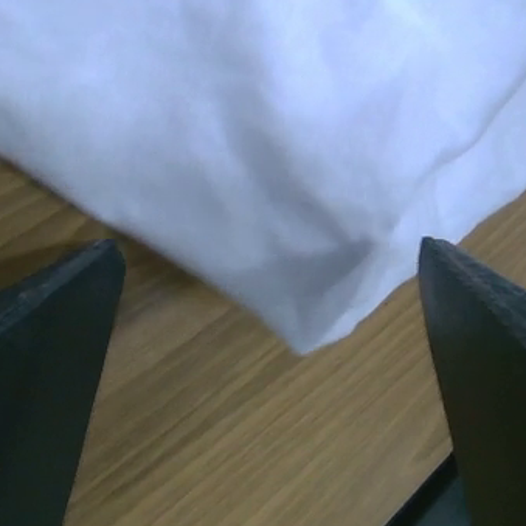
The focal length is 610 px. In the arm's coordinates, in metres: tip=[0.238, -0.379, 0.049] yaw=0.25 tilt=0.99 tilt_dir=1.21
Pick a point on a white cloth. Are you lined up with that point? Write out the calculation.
White cloth: pixel (294, 38)
Where the gripper would land if it went straight down: (247, 245)
Error right in the picture: about 0.010 m
Error up in the picture: about 0.052 m
Picture right, in the arm's axes = (cos(yaw), sin(yaw)) = (cos(0.25), sin(0.25)) = (0.969, 0.247)
Picture up, in the arm's axes = (-sin(yaw), cos(yaw)) = (-0.247, 0.969)
Move = error right * picture right + error up * picture up = 0.010 * (0.969, 0.247) + 0.052 * (-0.247, 0.969) = (-0.003, 0.053) m
Goal = tip + move = (0.238, -0.379) + (-0.003, 0.053) = (0.235, -0.326) m
Distance to move = sqrt((-0.003)^2 + 0.053^2) = 0.053 m
Lined up (within 0.02 m)? 0.053 >= 0.02, so no
